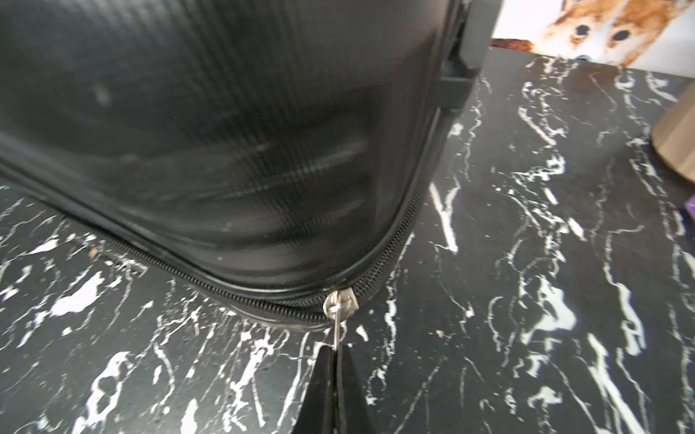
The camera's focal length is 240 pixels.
Comparing point (213, 366) with point (477, 235), the nearer to the camera is point (213, 366).
Depth-wise, of point (410, 317) and point (588, 140), the nearer is point (410, 317).
The depth at point (398, 323) is 19.2 centimeters.
In this image, the depth of point (602, 390) is roughly 16.8 centimeters.
